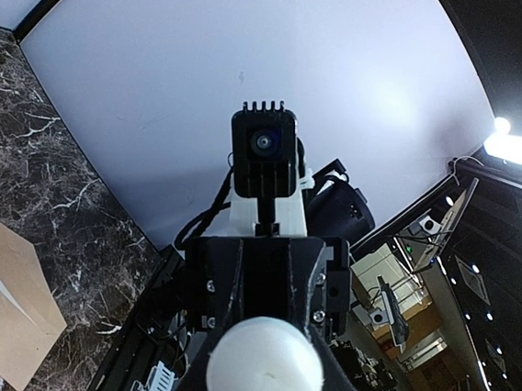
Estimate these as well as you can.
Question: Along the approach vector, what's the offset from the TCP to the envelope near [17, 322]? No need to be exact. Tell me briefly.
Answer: The gripper's remaining advance to be level with the envelope near [17, 322] is 11 cm.

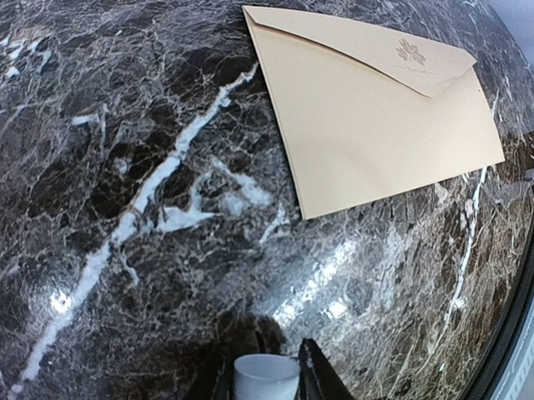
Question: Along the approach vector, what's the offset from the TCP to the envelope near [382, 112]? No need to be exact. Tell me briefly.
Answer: The gripper's remaining advance to be level with the envelope near [382, 112] is 8 cm.

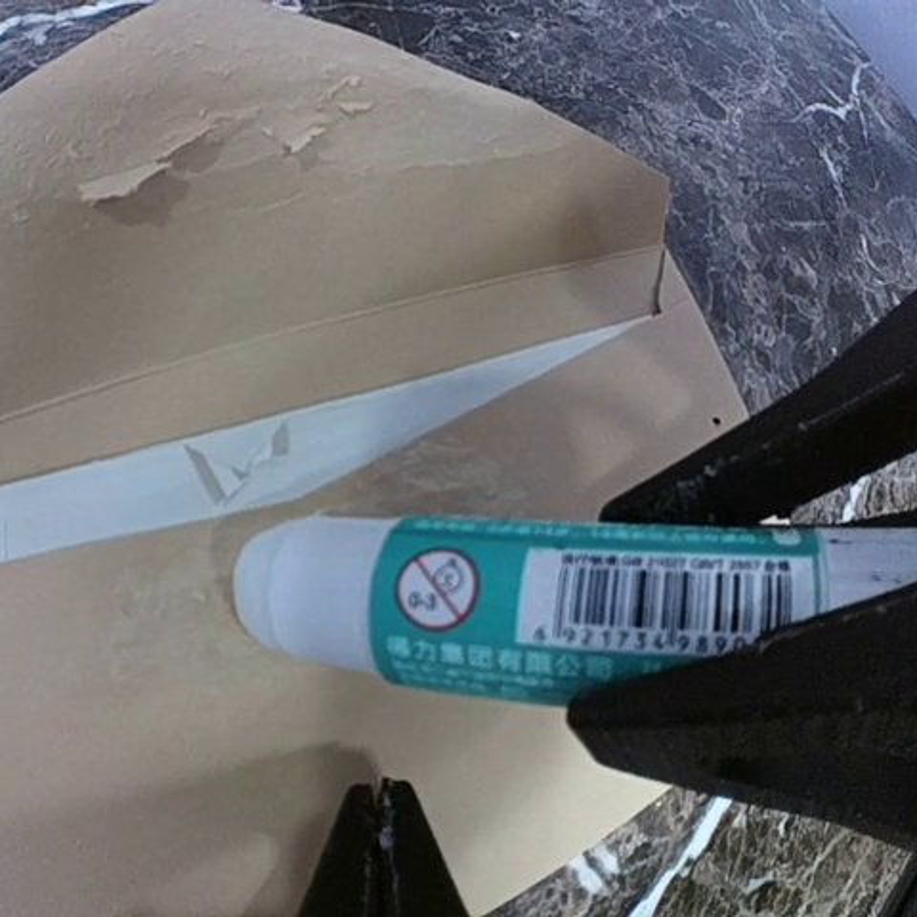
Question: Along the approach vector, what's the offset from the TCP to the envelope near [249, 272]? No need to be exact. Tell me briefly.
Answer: The gripper's remaining advance to be level with the envelope near [249, 272] is 5 cm.

